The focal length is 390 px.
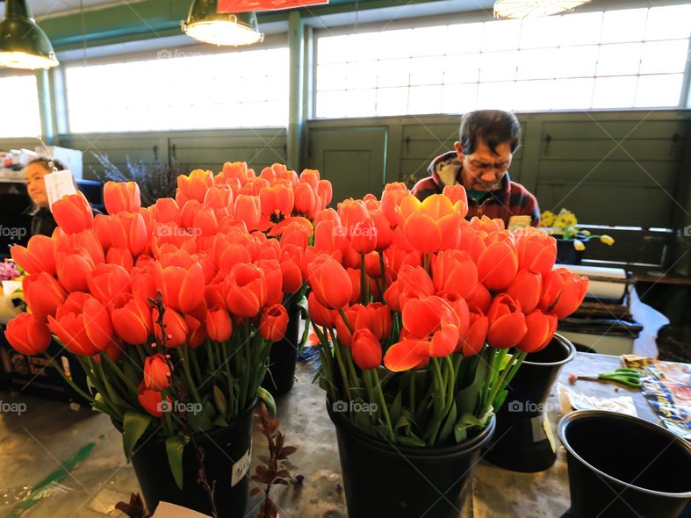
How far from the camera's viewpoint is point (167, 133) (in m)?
4.95

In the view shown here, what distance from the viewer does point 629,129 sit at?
343 cm

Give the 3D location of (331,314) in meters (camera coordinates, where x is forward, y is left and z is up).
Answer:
(0.44, 0.02, -0.06)

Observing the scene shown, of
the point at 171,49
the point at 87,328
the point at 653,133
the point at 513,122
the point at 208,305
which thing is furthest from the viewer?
the point at 171,49

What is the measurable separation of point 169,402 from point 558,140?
403 cm

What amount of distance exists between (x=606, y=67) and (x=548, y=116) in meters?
0.70

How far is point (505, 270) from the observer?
388 millimetres

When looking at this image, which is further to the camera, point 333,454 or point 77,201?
point 333,454

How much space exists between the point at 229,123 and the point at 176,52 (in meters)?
1.09

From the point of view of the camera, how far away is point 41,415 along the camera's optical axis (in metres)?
0.84

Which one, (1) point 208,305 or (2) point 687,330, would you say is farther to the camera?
(2) point 687,330

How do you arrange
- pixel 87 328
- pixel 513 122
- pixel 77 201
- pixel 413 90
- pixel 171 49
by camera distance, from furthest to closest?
pixel 171 49 > pixel 413 90 > pixel 513 122 > pixel 77 201 > pixel 87 328

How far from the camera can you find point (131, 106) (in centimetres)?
554

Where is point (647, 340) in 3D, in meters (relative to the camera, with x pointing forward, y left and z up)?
(2.29, -1.76, -0.47)

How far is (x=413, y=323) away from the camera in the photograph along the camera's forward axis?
348mm

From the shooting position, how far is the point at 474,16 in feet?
12.4

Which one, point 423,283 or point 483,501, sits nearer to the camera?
point 423,283

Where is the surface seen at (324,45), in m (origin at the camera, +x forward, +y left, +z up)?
(4.26, 0.24, 2.40)

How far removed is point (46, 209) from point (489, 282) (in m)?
2.78

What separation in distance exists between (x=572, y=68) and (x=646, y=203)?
142cm

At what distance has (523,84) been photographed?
149 inches

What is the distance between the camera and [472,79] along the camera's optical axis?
3.91 meters

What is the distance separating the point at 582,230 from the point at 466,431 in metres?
3.70
